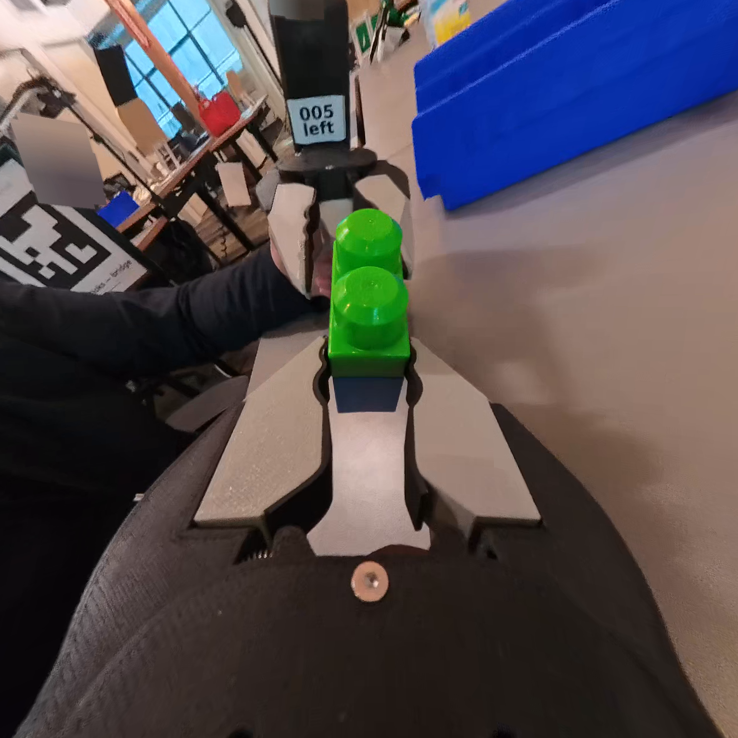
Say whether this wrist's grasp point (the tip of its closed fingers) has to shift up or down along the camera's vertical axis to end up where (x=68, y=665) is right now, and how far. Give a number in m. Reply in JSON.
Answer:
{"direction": "down", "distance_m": 0.057}

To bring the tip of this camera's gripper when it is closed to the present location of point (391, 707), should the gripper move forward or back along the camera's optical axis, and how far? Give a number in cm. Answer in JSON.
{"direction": "back", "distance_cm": 11.4}

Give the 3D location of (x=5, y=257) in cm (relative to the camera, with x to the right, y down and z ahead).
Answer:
(-73.4, -22.5, 62.6)

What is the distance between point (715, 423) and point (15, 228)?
1.023m

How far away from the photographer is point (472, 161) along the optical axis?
0.306m

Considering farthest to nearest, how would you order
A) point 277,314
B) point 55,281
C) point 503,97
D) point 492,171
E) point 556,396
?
point 55,281 → point 277,314 → point 492,171 → point 503,97 → point 556,396

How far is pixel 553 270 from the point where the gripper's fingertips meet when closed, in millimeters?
178

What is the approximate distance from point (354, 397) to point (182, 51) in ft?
22.626

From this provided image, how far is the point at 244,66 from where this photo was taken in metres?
4.734

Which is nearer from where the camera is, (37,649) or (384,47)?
(37,649)

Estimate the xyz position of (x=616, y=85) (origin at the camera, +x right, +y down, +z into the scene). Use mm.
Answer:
(202, -232, 253)

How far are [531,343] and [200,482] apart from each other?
0.697 ft

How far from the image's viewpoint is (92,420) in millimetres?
341

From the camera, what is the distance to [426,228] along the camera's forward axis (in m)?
0.360

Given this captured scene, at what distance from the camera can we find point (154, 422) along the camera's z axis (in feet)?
1.345

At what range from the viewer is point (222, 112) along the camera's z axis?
11.425 ft

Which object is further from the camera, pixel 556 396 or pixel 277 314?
pixel 277 314

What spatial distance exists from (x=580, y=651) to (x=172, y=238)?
2.213 meters

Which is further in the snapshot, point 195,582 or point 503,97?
point 503,97

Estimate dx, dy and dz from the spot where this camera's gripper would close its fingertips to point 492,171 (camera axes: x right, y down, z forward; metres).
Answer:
(0.126, -0.186, 0.162)

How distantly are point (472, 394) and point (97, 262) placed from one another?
900mm

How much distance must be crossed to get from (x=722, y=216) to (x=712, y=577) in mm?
217

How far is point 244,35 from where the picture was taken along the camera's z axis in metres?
4.541

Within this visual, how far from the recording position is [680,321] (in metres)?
0.176

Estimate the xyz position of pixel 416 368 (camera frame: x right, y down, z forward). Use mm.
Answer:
(17, 0, 110)

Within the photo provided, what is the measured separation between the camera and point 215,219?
4.144m

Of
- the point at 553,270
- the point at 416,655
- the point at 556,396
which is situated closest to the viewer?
the point at 416,655
